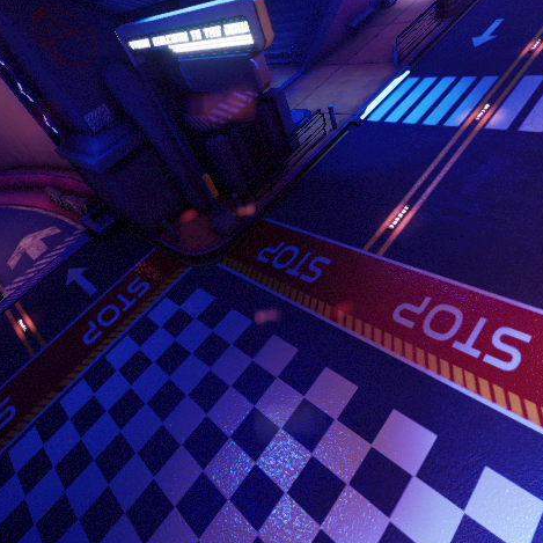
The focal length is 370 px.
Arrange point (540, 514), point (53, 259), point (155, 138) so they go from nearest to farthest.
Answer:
1. point (540, 514)
2. point (155, 138)
3. point (53, 259)

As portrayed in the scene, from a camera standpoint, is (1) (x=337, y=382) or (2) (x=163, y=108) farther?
(2) (x=163, y=108)

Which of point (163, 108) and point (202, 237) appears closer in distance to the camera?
point (163, 108)

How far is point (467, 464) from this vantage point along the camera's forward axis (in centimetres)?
731

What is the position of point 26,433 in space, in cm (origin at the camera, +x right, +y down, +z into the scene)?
(-744, 487, 1107)

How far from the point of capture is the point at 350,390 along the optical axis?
8893mm

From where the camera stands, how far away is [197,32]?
7.45 meters

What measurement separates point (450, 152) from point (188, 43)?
32.3 ft

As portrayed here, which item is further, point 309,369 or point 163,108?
point 163,108

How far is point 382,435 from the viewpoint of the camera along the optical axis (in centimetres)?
806

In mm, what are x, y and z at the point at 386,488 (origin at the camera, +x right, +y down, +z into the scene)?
(2187, 4152, 7454)

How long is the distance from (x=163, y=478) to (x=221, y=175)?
34.6 feet

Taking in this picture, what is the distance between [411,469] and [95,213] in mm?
17475

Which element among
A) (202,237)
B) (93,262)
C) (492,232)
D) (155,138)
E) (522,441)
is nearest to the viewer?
(522,441)

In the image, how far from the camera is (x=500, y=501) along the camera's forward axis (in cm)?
682

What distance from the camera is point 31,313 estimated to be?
49.6ft

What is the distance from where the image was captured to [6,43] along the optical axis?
11753 millimetres

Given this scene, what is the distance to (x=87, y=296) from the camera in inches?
575

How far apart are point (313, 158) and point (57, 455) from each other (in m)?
13.7

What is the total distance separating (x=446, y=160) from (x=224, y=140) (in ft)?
26.0

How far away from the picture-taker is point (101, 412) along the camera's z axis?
1070 centimetres

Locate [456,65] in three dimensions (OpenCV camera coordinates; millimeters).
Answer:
(8536, -9587, 17172)

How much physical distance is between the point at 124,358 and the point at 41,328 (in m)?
4.99
